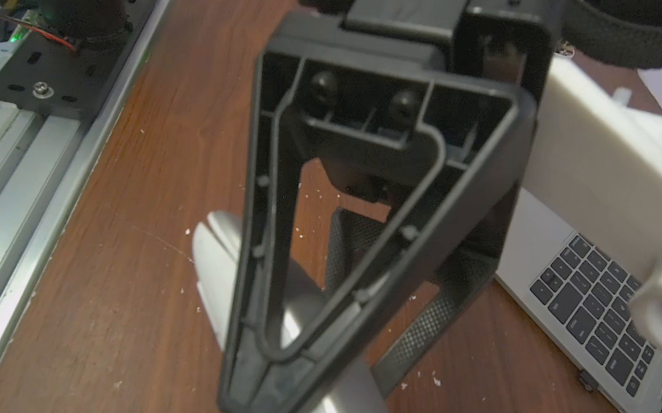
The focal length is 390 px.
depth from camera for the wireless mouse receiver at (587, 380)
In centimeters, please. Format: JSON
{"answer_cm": 27.5}
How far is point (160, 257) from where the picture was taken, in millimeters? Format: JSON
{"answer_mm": 268}
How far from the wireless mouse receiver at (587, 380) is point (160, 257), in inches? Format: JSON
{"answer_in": 12.4}
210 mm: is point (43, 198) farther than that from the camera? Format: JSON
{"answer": true}
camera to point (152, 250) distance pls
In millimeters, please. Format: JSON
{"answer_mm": 270}
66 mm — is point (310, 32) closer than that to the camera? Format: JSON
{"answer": false}
